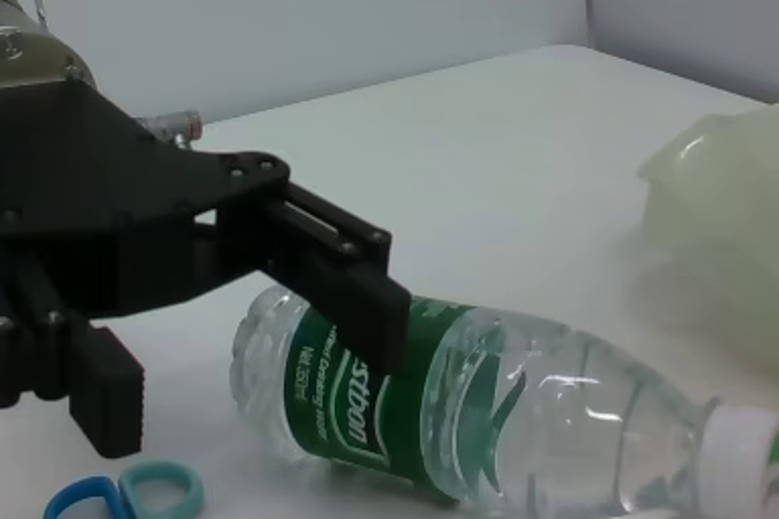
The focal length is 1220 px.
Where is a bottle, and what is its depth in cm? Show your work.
Position in the image: (518, 416)
Edges: (485, 511), (536, 319)
Apparent size = √((536 - 485)² + (511 - 319)²) = 199 px
True size ≈ 5.9 cm
Distance from the camera = focal length × true size / apparent size = 1220 × 5.9 / 199 = 36.2 cm
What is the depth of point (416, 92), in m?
0.869
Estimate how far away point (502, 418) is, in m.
0.359
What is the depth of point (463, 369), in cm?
37.2
